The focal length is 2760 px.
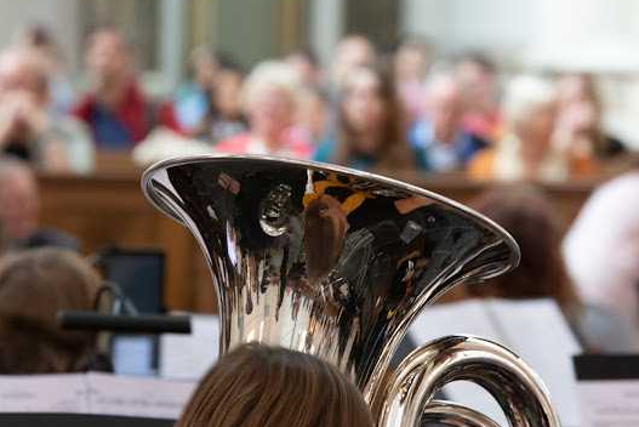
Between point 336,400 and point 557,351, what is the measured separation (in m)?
3.66

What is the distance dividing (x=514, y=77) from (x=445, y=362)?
2074 centimetres

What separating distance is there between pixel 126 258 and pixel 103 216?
535 centimetres

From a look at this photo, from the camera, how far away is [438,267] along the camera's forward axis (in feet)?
9.38

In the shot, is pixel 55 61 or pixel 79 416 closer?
pixel 79 416

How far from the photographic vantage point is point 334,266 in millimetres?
2808

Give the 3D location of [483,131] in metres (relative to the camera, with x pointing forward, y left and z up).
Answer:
(14.86, -0.88, 0.44)

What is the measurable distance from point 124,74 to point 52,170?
2786 millimetres

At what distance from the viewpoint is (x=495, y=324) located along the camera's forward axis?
5.86 meters

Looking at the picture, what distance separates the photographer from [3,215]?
349 inches

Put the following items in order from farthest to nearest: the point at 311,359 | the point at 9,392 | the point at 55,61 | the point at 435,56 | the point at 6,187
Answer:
the point at 435,56
the point at 55,61
the point at 6,187
the point at 9,392
the point at 311,359

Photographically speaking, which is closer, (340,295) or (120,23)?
(340,295)

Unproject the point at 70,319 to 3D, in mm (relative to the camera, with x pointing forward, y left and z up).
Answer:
(4056, 365, -156)

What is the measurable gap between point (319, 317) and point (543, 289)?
12.7 ft

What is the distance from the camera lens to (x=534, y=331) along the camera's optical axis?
5853 mm

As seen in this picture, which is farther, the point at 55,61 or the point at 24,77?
the point at 55,61

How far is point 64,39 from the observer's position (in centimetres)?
2583

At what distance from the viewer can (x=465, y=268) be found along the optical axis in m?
2.89

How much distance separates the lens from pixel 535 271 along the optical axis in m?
6.63

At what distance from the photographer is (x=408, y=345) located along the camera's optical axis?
5.31m

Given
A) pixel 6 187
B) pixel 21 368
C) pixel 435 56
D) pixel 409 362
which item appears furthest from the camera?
pixel 435 56

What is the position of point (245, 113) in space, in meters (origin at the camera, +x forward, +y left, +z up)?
(16.43, 0.44, 0.59)

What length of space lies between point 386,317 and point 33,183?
6828mm
